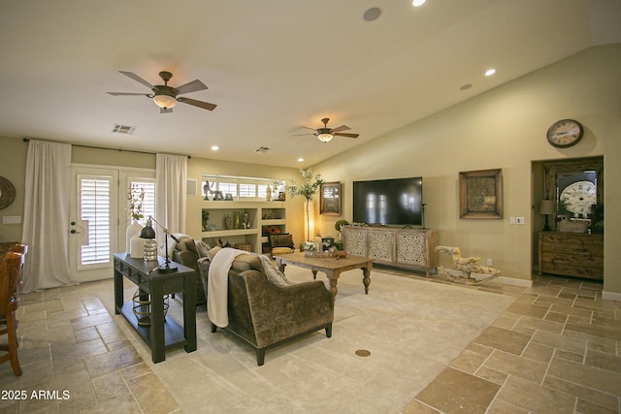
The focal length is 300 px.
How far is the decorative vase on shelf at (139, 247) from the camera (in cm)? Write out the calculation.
Endpoints: (138, 235), (132, 258)
Real size ≈ 27.0 cm
Size in pixels = √((138 − 132)² + (258 − 235)²) = 24 px
Depth = focal length × real size ÷ size in pixels = 300 × 27.0 ÷ 24 = 337.5 cm
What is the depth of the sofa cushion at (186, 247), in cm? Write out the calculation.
Endpoints: (175, 248), (198, 253)
Real size ≈ 32.3 cm
Size in pixels = √((198 − 175)² + (253 − 248)²) = 24 px
Depth = focal length × real size ÷ size in pixels = 300 × 32.3 ÷ 24 = 403.8 cm
